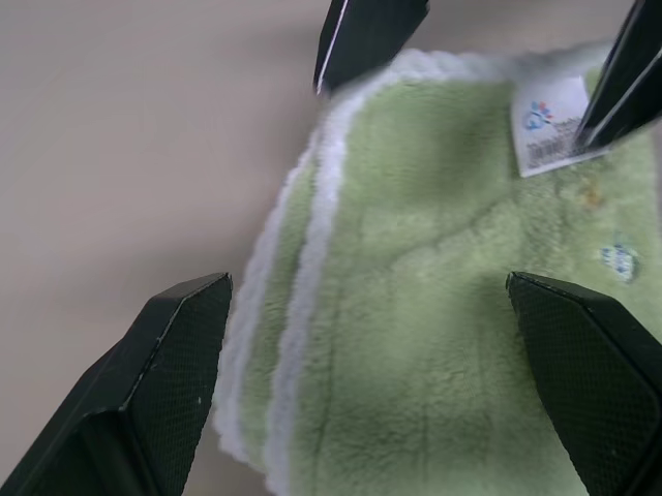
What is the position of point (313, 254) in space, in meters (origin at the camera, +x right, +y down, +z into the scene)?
(-0.004, 0.001, 0.106)

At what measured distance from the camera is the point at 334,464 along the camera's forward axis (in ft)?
0.283

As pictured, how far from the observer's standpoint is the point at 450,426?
89mm

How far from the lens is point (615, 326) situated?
0.069m

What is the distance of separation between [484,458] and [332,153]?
8.7 centimetres

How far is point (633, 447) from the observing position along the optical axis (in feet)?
0.199

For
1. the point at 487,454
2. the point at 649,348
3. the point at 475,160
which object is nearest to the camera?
the point at 649,348

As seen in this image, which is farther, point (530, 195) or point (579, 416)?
point (530, 195)

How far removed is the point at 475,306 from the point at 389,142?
55 mm

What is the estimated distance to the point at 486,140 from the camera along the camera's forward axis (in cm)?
12.4

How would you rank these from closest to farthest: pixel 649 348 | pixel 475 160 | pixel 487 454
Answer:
1. pixel 649 348
2. pixel 487 454
3. pixel 475 160

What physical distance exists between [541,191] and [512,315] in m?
0.040

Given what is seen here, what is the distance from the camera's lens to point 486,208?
115 millimetres

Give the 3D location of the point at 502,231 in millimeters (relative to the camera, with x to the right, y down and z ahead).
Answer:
(46, -5, 110)

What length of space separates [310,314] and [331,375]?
1.5 cm

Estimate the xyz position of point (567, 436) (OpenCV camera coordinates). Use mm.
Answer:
(45, 36, 77)

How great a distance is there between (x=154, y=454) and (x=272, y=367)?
3.9cm

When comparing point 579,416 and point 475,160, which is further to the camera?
point 475,160

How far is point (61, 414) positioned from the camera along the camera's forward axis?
5.7 cm

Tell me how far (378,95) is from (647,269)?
89mm

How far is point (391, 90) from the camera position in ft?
0.412

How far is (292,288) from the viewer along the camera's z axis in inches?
4.06
